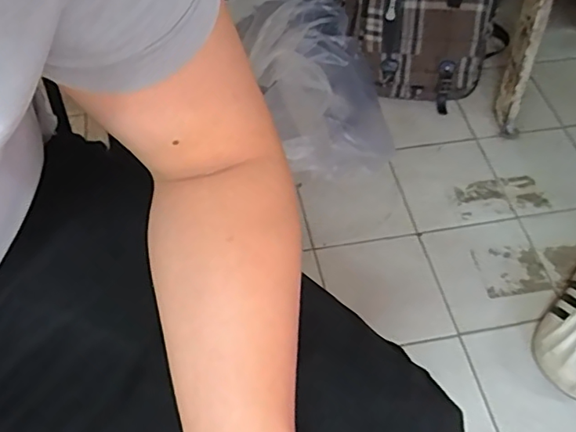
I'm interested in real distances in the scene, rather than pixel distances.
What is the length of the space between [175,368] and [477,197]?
869 millimetres

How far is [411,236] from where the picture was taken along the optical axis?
99.3cm

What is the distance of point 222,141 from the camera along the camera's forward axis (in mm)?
282

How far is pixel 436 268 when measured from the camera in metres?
0.961

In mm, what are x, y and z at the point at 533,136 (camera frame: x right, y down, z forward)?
(496, -162, 1118)

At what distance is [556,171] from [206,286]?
37.66 inches

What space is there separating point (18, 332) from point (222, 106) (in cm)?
17.9

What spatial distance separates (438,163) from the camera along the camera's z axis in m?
1.078

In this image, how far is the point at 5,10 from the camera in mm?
170

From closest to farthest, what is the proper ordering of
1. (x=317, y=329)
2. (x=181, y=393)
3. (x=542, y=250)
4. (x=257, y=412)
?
(x=257, y=412)
(x=181, y=393)
(x=317, y=329)
(x=542, y=250)

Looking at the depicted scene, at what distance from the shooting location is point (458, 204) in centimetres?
103.6

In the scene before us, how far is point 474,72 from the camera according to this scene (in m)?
1.115

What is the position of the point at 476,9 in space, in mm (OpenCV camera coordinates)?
(355, -393, 1038)

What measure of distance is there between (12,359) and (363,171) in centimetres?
82.6

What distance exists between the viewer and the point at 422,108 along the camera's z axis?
1.131 m

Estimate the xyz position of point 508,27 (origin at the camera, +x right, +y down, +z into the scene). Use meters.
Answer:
(0.470, -0.404, 1.176)

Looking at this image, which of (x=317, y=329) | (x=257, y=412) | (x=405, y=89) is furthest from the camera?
(x=405, y=89)

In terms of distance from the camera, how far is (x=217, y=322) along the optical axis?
26.8 cm

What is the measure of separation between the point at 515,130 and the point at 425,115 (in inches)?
6.97

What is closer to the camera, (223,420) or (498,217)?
(223,420)

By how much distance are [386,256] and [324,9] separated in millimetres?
468

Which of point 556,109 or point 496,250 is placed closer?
point 496,250

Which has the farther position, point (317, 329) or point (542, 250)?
point (542, 250)
